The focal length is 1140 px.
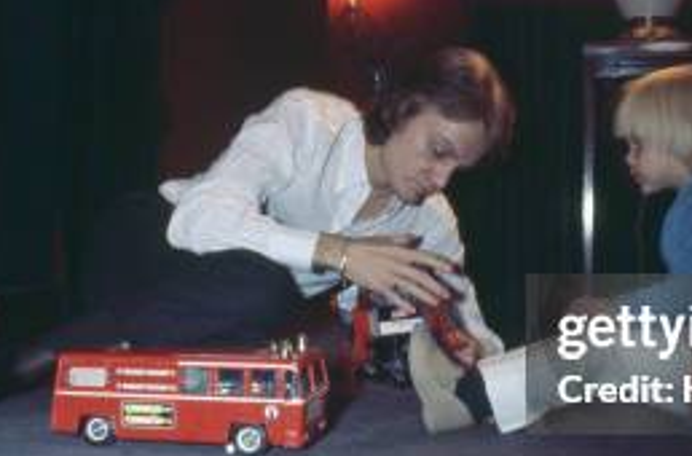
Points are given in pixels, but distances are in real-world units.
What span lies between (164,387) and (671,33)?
1.66 m

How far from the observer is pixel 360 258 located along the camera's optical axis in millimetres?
1743

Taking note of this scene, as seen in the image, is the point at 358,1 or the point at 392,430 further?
the point at 358,1

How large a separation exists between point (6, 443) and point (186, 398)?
289 millimetres

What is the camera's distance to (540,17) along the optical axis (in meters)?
3.92

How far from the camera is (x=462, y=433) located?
75.4 inches

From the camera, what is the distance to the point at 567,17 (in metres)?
3.99

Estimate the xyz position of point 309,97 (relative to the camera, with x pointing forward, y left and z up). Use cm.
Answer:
(208, 7, 24)

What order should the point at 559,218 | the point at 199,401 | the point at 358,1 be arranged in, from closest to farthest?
1. the point at 199,401
2. the point at 559,218
3. the point at 358,1

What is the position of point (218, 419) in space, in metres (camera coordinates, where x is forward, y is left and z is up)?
(1.73, 0.19, -0.29)

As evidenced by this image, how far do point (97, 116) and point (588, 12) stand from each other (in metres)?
2.02

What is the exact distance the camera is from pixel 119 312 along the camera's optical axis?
2136mm

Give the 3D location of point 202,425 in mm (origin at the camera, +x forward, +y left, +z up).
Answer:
(1740, 215, -296)

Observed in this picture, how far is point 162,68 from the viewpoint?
3.38m

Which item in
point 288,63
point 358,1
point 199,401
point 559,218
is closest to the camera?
point 199,401

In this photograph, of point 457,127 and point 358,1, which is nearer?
point 457,127

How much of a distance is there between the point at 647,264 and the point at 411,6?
3.36 meters

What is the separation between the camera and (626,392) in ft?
6.34

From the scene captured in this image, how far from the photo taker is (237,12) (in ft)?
13.5

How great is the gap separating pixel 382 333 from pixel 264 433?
700 millimetres

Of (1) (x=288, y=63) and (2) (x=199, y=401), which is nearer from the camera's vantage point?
(2) (x=199, y=401)

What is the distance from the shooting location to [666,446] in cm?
182

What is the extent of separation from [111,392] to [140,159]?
1.61 m
